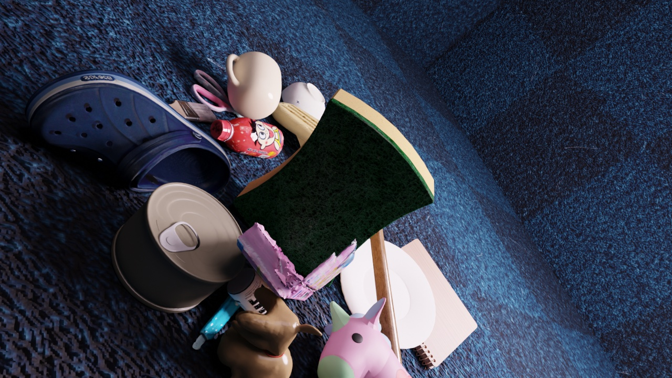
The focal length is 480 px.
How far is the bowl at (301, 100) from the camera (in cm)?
113.9
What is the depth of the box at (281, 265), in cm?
59.9
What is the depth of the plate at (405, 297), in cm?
86.6
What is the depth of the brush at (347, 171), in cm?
71.0
